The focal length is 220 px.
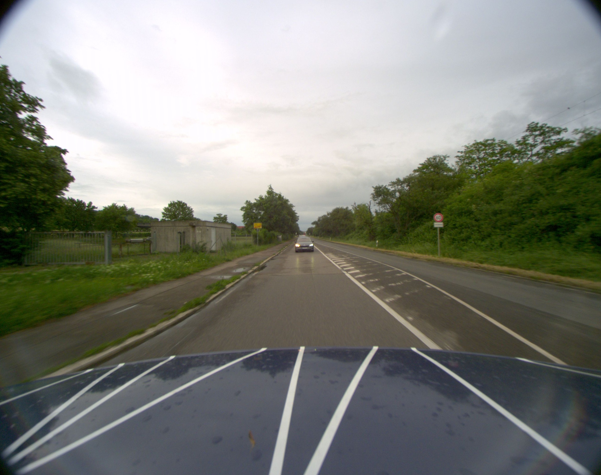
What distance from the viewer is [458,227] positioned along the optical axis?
17.0 m

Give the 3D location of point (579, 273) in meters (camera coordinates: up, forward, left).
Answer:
(-1.30, 7.71, -10.08)

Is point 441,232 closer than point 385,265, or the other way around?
point 385,265

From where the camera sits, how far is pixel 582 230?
29.0ft

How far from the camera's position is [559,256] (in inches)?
329

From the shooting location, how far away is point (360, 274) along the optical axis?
853cm

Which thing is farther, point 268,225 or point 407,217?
point 268,225

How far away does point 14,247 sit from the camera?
11.4m

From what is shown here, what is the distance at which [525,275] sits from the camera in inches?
309

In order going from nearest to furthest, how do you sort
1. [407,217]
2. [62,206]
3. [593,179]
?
[593,179] < [62,206] < [407,217]

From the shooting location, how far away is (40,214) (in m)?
11.7

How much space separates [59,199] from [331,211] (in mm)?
58167

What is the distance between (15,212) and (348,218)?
6184 centimetres

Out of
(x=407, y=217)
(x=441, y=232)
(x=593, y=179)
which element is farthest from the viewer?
(x=407, y=217)

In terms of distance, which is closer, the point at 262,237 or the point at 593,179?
the point at 593,179

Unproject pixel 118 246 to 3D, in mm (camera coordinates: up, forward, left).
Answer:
(-649, 16548, 13791)

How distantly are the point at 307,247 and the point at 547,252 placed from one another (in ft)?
52.0

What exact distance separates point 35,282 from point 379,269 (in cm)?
1215

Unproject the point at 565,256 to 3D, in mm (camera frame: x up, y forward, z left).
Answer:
(-737, 8229, -10241)

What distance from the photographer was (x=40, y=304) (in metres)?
4.66

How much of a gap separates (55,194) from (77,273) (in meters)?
8.33

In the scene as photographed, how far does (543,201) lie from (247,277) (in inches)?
607

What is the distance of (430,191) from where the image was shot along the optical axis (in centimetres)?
2300
